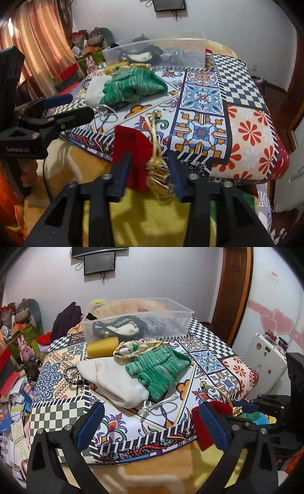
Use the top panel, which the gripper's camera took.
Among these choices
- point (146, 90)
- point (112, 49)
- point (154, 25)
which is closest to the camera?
point (146, 90)

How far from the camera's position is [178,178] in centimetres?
7.6

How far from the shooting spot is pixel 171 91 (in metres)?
0.18

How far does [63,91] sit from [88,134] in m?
0.98

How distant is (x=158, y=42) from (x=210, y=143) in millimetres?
214

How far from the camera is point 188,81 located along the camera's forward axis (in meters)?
0.19

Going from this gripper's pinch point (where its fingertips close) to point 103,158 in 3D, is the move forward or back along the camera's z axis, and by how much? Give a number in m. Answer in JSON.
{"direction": "forward", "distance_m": 0.024}

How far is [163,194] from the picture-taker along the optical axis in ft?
0.35

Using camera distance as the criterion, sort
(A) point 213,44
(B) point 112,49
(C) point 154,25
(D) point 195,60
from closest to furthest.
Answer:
(D) point 195,60 → (B) point 112,49 → (A) point 213,44 → (C) point 154,25

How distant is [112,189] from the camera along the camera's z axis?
0.215 ft

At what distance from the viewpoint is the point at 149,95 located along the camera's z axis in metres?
0.19

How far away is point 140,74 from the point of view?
170 millimetres

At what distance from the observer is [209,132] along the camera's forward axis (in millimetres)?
120

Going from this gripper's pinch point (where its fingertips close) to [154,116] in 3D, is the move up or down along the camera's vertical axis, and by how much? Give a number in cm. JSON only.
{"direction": "up", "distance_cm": 4.8}

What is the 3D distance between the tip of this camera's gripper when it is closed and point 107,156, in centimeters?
6.3

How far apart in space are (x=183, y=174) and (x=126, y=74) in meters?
0.16

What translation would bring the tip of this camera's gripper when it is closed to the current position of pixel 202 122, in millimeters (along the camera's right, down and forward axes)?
(64, -41, 3)

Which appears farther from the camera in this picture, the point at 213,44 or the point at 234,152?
the point at 213,44

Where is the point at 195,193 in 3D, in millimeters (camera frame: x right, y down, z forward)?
(28, 40, 57)

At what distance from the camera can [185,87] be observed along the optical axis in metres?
0.18

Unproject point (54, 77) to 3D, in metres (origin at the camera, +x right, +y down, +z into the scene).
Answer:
(-0.963, -0.497, 0.841)

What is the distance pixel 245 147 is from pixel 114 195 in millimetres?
136

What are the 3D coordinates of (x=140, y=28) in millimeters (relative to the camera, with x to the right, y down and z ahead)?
(-118, -1399, 1243)

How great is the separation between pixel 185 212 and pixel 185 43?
0.27 metres

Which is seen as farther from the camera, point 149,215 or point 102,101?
point 102,101

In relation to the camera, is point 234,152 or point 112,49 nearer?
point 234,152
